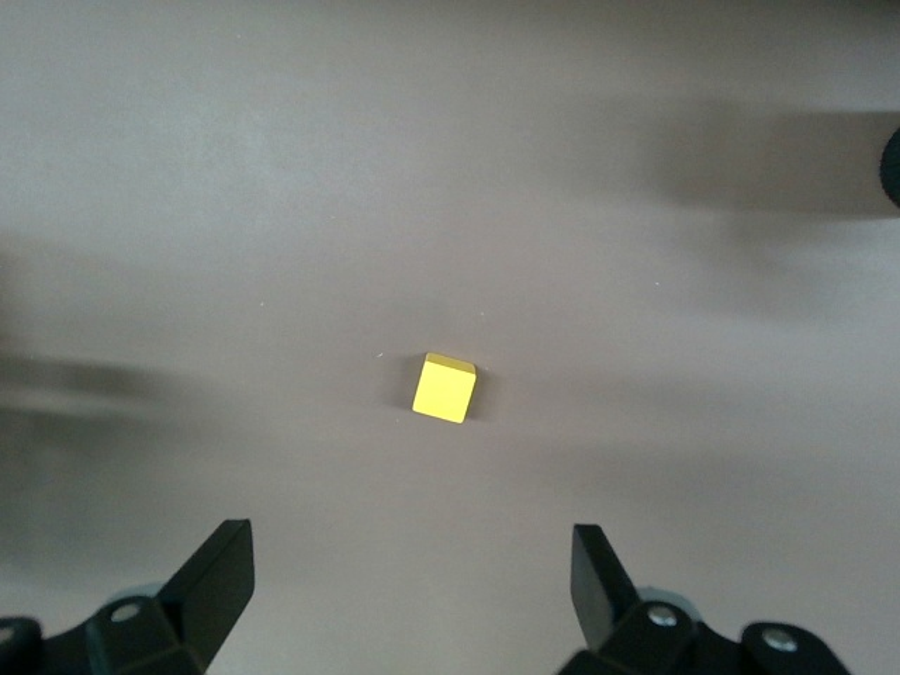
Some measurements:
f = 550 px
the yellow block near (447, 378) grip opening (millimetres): 50
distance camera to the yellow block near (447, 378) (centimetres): 51.0
